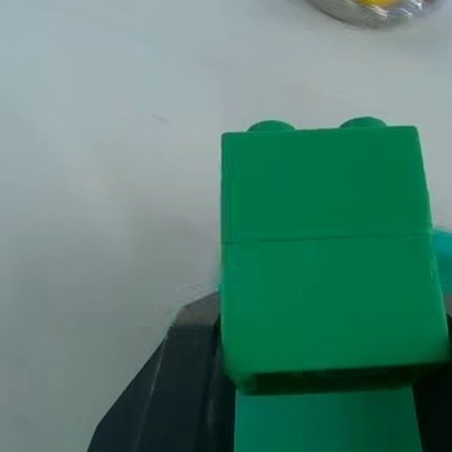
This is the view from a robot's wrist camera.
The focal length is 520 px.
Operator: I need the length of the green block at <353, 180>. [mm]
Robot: about 32 mm
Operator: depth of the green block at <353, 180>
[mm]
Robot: about 83 mm
